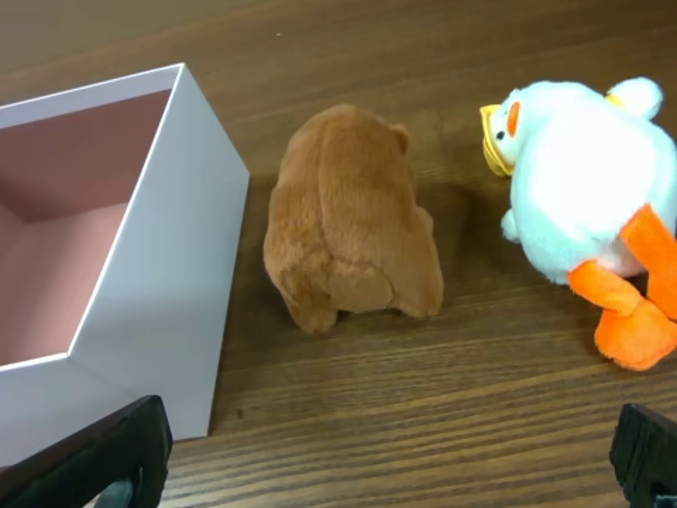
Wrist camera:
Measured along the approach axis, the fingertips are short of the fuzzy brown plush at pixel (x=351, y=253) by 10.5 centimeters.
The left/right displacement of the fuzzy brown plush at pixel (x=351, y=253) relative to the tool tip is 2.1 centimeters left.
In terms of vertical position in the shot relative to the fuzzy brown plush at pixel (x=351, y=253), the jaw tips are further down.
